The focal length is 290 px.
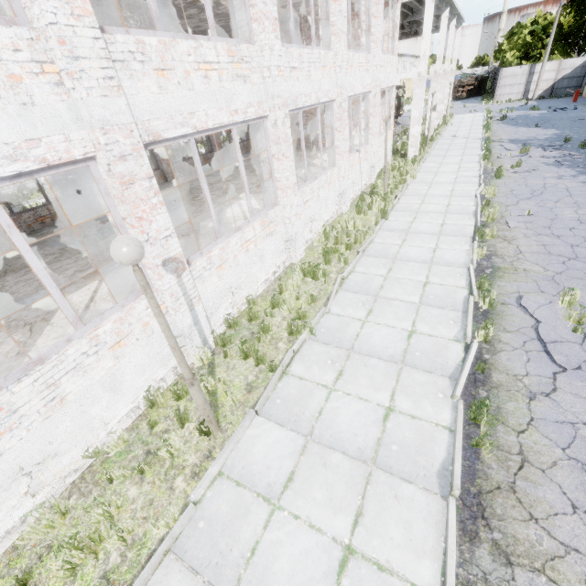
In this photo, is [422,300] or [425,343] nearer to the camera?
[425,343]

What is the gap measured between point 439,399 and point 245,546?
138 inches

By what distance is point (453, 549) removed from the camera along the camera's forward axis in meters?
3.21

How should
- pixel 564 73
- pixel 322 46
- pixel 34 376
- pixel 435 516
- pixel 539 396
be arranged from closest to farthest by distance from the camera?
pixel 435 516, pixel 34 376, pixel 539 396, pixel 322 46, pixel 564 73

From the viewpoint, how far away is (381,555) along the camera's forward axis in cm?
333

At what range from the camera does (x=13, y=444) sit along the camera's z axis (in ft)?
12.2

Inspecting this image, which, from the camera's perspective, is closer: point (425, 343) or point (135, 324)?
point (135, 324)

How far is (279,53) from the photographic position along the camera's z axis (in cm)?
674

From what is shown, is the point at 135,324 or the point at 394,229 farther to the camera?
the point at 394,229

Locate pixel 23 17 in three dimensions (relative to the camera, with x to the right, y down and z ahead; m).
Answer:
(-2.97, -3.03, 3.22)

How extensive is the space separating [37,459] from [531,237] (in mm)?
12358

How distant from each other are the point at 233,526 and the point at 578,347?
21.3 feet

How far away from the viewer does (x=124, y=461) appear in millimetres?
4645

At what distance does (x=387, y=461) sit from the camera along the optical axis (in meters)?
4.16

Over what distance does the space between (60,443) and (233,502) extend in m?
2.65

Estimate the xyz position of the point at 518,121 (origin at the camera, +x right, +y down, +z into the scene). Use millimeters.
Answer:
(19655, -14951, 25516)

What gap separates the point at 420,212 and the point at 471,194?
9.55 feet

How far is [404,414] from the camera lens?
15.5 feet

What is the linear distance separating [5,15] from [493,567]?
723 inches

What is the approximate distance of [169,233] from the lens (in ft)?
16.4

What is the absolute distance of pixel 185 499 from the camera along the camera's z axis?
13.4 ft

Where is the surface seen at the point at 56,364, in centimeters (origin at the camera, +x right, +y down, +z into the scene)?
(-323, 98, 400)

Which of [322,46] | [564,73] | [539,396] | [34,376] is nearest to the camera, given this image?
[34,376]
